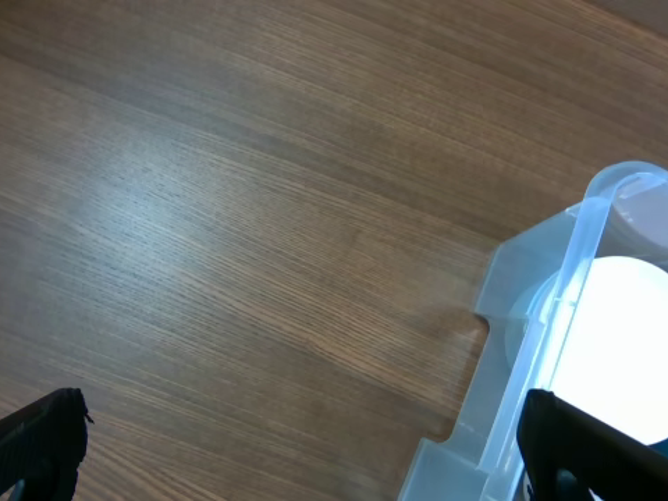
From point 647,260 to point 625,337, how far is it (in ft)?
0.203

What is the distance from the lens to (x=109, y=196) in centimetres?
33.5

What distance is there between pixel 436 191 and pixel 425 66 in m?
0.110

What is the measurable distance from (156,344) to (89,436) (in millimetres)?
78

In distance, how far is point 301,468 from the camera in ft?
1.073

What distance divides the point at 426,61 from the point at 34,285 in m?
0.360

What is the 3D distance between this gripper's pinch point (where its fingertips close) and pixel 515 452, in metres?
0.163

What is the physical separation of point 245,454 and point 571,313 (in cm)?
23.5

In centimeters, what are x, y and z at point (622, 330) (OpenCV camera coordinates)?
(18.6, 5.2, 30.1)

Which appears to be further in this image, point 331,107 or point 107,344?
point 331,107

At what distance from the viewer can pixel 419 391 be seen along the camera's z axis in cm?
34.6

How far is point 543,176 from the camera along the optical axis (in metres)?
0.386

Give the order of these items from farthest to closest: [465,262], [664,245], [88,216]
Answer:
[465,262]
[88,216]
[664,245]

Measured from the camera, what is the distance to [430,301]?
35.8 centimetres

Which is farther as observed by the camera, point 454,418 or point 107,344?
point 454,418

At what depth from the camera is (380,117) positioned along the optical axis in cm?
37.5

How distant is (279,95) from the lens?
365mm

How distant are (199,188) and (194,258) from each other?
5.5 centimetres

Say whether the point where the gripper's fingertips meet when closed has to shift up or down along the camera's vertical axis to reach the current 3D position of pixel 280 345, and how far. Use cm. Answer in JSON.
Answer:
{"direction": "down", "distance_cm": 3.7}

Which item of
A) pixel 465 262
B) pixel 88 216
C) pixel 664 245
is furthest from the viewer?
pixel 465 262

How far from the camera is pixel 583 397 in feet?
0.961

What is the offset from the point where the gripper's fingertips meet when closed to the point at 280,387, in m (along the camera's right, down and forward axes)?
(-0.033, 0.068, 0.238)

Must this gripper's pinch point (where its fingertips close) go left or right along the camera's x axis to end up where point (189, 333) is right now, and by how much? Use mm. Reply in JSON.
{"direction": "left", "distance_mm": 100}

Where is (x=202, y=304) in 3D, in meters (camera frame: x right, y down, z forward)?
(-0.099, 0.040, 0.333)

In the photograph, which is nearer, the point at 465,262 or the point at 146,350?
the point at 146,350

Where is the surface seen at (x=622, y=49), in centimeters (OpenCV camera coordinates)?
(25.5, -17.8, 41.4)

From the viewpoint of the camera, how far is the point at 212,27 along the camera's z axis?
36.7 centimetres
